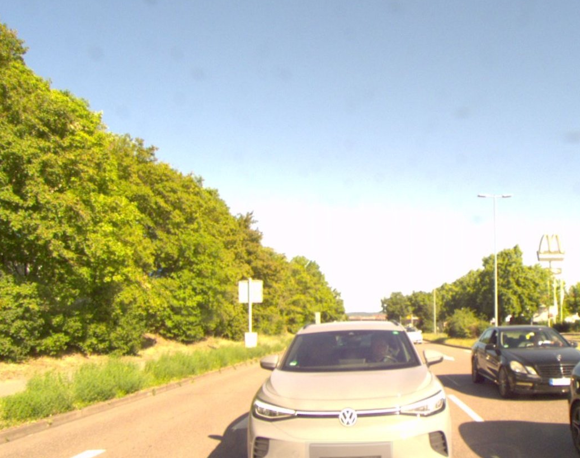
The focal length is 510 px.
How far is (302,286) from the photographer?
250 feet

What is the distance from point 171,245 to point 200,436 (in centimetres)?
2166

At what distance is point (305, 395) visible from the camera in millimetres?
4638

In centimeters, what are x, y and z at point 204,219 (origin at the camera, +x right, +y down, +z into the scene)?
(-474, -39, 3223)

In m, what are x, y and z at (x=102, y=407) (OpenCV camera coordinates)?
(-3.80, 3.72, 10.72)

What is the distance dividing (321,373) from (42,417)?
6.00 m

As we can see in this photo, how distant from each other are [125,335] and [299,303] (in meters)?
57.4

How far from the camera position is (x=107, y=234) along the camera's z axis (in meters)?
21.2

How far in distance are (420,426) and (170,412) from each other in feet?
25.3

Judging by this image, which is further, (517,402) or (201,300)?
(201,300)

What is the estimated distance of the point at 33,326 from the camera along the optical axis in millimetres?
16529

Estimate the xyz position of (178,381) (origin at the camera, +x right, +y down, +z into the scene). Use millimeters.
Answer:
(-3160, 4432, 14919)

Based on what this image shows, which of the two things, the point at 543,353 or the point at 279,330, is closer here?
the point at 543,353

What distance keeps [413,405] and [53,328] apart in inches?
642

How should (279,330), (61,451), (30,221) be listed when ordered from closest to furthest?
(61,451) → (30,221) → (279,330)

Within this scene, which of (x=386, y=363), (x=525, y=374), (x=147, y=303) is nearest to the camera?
(x=386, y=363)

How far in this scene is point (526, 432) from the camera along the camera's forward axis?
22.2 feet

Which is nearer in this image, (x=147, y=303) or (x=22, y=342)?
(x=22, y=342)

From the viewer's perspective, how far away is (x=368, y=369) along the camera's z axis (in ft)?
16.6

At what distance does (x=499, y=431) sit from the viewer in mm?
6895

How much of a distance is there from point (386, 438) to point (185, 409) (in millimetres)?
8172

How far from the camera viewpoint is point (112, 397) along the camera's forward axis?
11.0 m

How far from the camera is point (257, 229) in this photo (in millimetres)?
47833
